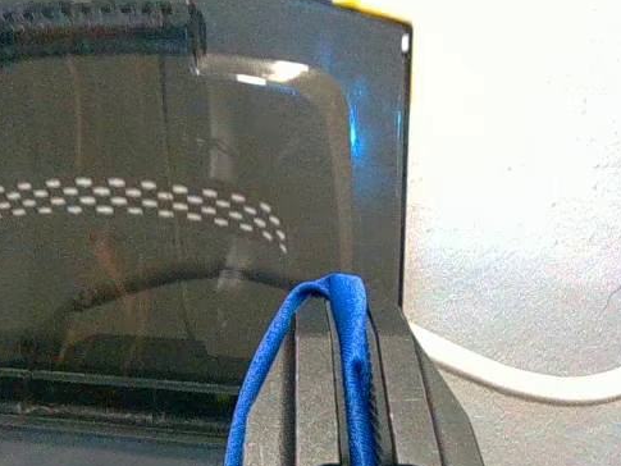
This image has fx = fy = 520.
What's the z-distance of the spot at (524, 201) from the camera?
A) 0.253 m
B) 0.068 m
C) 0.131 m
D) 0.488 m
D
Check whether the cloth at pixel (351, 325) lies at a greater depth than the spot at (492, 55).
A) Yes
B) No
B
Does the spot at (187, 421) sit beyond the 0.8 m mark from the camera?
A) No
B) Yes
A
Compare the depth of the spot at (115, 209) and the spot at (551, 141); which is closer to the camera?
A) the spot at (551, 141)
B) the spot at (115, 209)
B
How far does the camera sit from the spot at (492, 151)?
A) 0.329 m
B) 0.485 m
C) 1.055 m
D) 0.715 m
B
